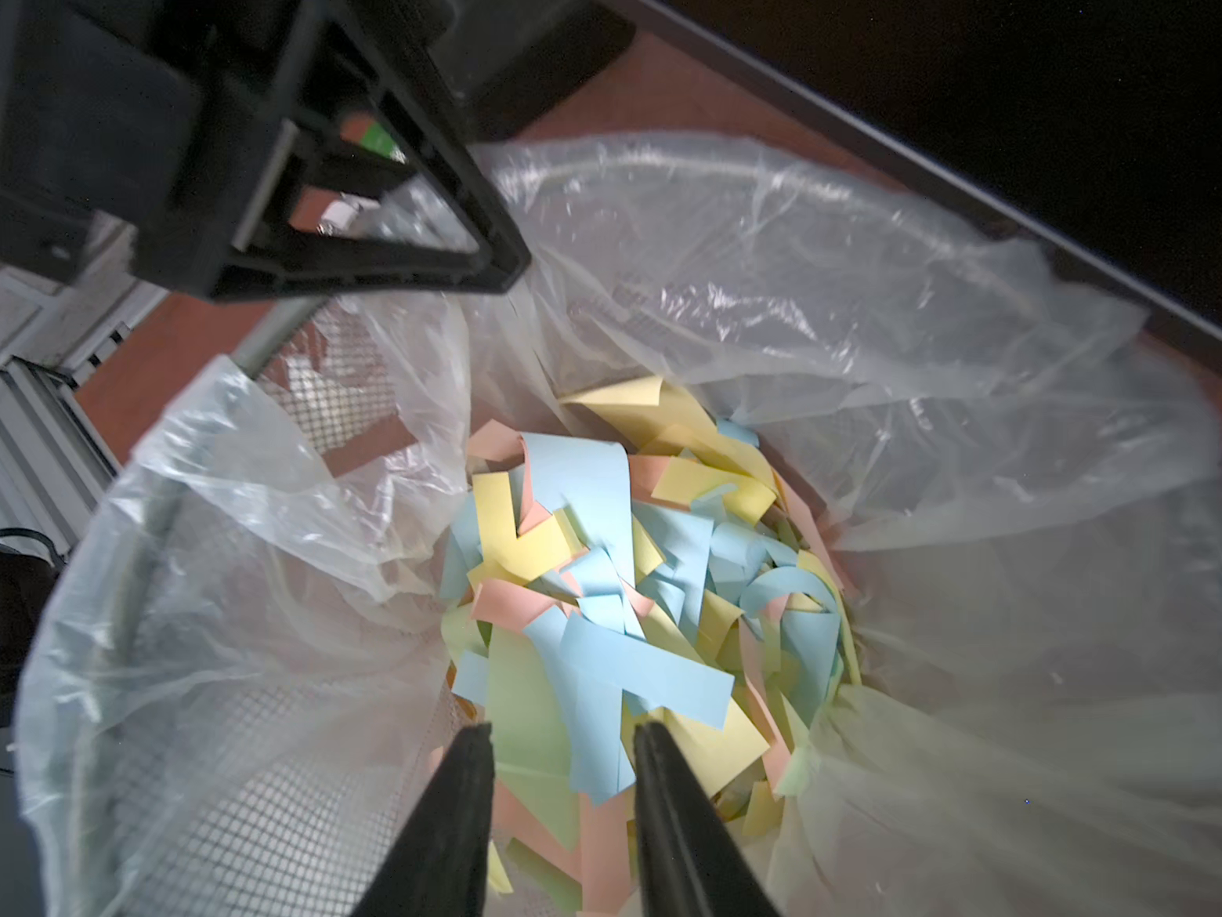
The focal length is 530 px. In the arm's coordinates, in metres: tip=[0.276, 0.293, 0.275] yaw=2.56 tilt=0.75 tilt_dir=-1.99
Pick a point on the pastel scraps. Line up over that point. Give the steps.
Pastel scraps: at (612, 648)
Where the gripper would land: (614, 681)
Offset right in the image ≈ 0.000 m
Offset up in the image ≈ 0.012 m
Image right, in the arm's axes = (cos(yaw), sin(yaw)) = (cos(2.56), sin(2.56)) = (-0.836, 0.549)
Image up, in the arm's axes = (-sin(yaw), cos(yaw)) = (-0.549, -0.836)
Move = offset right * image right + offset up * image up = 0.000 * (-0.836, 0.549) + 0.012 * (-0.549, -0.836) = (-0.007, -0.010) m
New position = tip + move = (0.276, 0.293) + (-0.007, -0.010) = (0.269, 0.283) m
Distance to move = sqrt((-0.007)^2 + (-0.010)^2) = 0.012 m
Lined up to begin with (within 0.02 m)? 0.012 < 0.02, so yes
